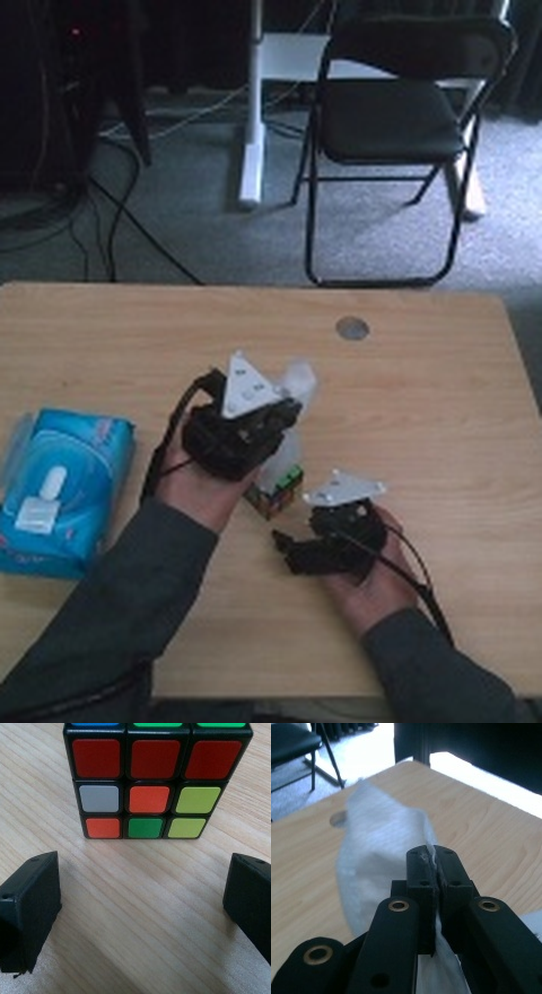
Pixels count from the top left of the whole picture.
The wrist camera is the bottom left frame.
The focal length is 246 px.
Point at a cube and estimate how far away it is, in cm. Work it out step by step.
Pixel: (156, 781)
Edges: (72, 781), (228, 781)
Size in the image = 228 − 72 = 156 px
Actual size ≈ 5.4 cm
Depth = focal length × actual size / size in the image = 246 × 5.4 / 156 = 8.5 cm
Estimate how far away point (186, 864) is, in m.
0.112
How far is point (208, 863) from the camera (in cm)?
11.2
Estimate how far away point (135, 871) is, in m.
0.111
